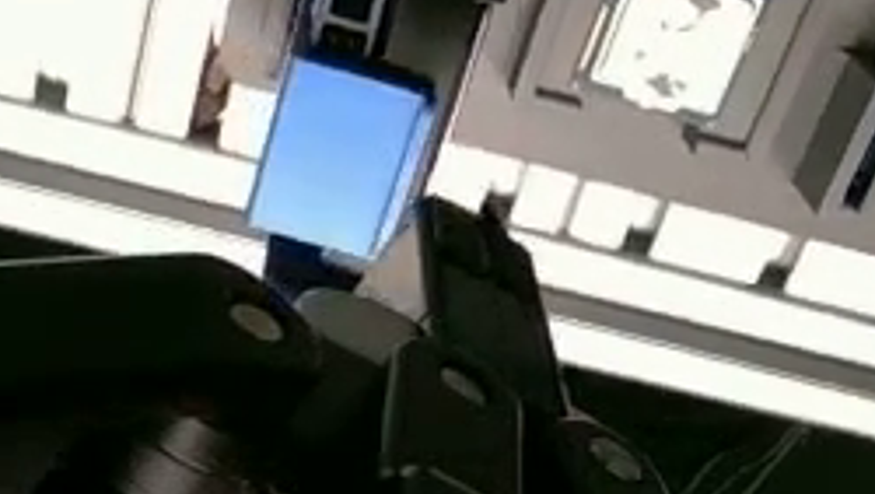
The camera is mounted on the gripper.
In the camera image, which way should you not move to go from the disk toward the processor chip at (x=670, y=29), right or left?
left
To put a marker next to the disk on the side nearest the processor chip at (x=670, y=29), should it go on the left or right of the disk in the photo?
right
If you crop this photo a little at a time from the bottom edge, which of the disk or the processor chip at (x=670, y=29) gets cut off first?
the disk
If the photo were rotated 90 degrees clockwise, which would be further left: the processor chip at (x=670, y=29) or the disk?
the disk
